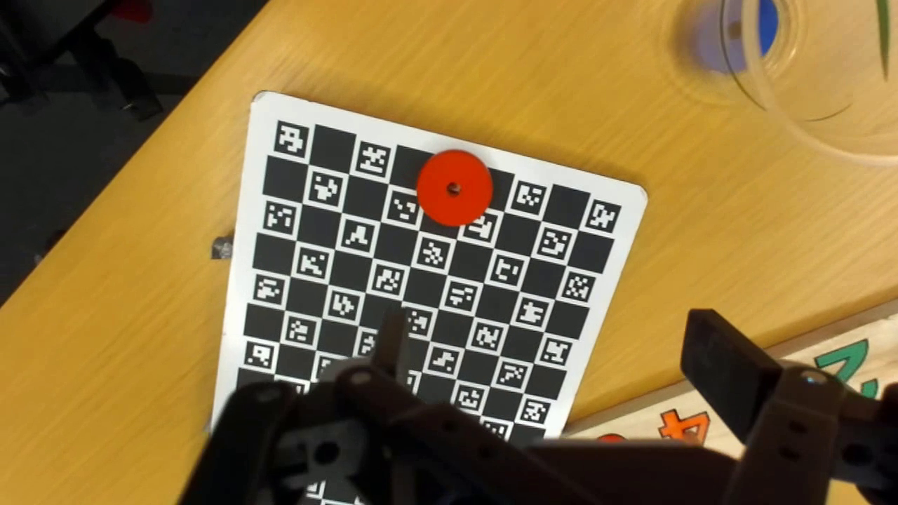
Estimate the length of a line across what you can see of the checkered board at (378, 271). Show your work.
Physical size ~ 19.9 cm
Opposite edges: (234, 253), (609, 301)
Size in the image = sqrt((609 - 234)**2 + (301 - 253)**2) = 378 px
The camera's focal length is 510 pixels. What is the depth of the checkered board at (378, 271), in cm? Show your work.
Depth = focal length * physical size / size in the image = 510 * 19.9 / 378 = 26.8 cm
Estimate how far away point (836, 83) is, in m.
0.248
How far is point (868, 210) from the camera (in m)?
0.265
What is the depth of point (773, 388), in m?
0.115
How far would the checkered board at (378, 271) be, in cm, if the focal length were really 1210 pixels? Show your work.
Depth = focal length * physical size / size in the image = 1210 * 19.9 / 378 = 63.7 cm
